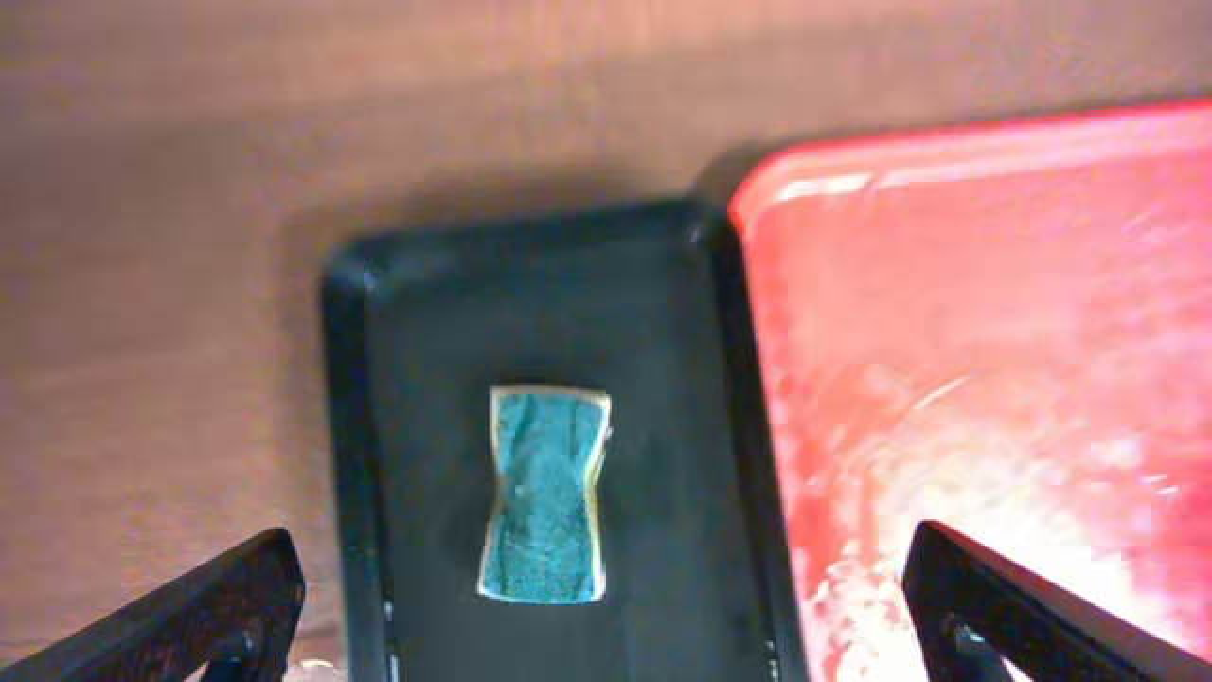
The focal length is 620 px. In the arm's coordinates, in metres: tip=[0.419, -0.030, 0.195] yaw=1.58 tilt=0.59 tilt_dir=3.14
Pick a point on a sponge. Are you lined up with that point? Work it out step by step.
Sponge: at (550, 495)
Spot straight below the gripper: (602, 470)
Error right in the image ≈ -0.023 m
Error up in the image ≈ -0.009 m
Image right, in the arm's axes = (cos(yaw), sin(yaw)) = (cos(1.58), sin(1.58)) = (-0.009, 1.000)
Image up, in the arm's axes = (-sin(yaw), cos(yaw)) = (-1.000, -0.009)
Move = error right · image right + error up · image up = -0.023 · (-0.009, 1.000) + (-0.009) · (-1.000, -0.009) = (0.009, -0.023) m
New position = tip + move = (0.419, -0.030) + (0.009, -0.023) = (0.428, -0.053) m
Distance to move = √(0.009² + (-0.023)²) = 0.025 m
Lined up (within 0.02 m)? 0.025 ≥ 0.02, so no
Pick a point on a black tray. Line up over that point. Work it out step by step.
Black tray: at (427, 379)
Spot straight below the gripper: (602, 470)
Error right in the image ≈ -0.087 m
Error up in the image ≈ 0.043 m
Image right, in the arm's axes = (cos(yaw), sin(yaw)) = (cos(1.58), sin(1.58)) = (-0.009, 1.000)
Image up, in the arm's axes = (-sin(yaw), cos(yaw)) = (-1.000, -0.009)
Move = error right · image right + error up · image up = -0.087 · (-0.009, 1.000) + 0.043 · (-1.000, -0.009) = (-0.042, -0.087) m
New position = tip + move = (0.419, -0.030) + (-0.042, -0.087) = (0.377, -0.117) m
Distance to move = √((-0.042)² + (-0.087)²) = 0.097 m
Lined up already (within 0.02 m)? 0.097 ≥ 0.02, so no
